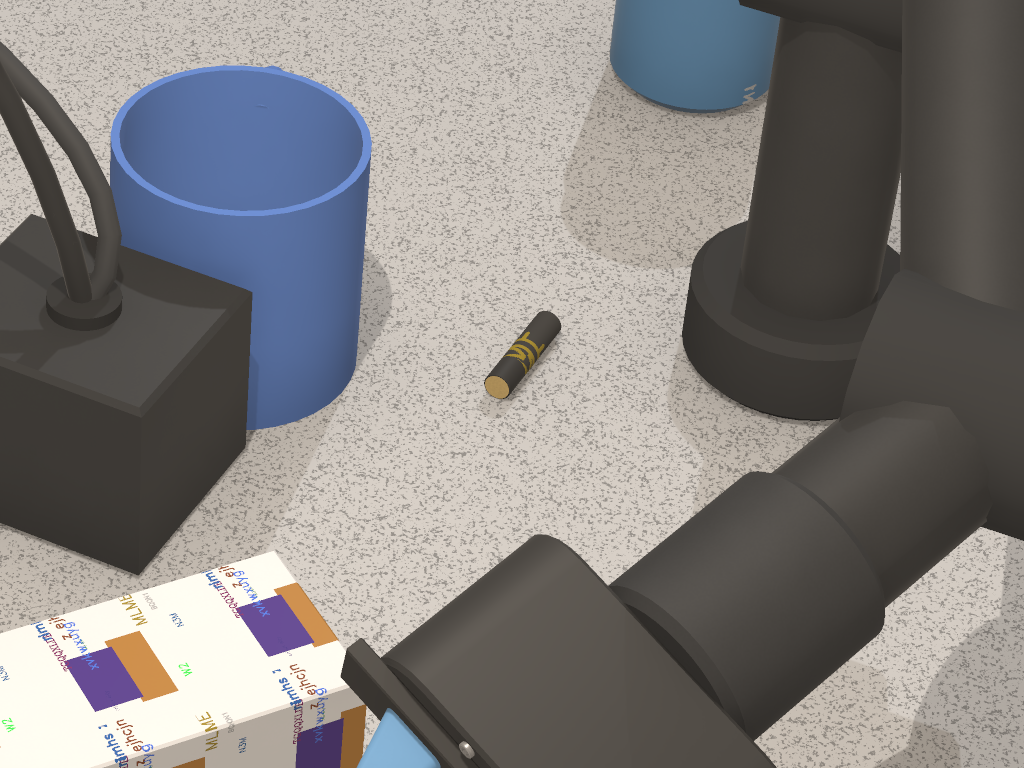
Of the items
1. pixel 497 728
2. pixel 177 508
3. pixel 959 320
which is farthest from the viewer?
pixel 177 508

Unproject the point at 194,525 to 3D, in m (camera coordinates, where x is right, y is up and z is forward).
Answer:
(-0.108, -0.048, 1.142)

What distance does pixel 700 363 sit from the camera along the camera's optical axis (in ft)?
4.003

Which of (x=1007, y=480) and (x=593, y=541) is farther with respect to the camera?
(x=593, y=541)

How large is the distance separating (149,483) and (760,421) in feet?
0.774

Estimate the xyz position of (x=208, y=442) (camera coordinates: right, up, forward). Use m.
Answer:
(-0.102, -0.020, 1.138)

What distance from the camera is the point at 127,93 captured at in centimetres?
133.7

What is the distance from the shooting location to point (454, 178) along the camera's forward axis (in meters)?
1.311

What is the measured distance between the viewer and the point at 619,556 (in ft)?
3.768

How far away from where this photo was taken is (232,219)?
1.125 meters

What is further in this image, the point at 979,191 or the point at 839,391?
the point at 839,391

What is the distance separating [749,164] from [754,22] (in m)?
0.056

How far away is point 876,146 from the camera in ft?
3.798

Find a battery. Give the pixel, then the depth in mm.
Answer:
(522, 355), 1213 mm

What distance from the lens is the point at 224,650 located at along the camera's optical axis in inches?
38.70

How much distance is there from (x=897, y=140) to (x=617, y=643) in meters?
0.304

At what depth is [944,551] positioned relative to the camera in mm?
967

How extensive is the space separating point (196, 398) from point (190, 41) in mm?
294
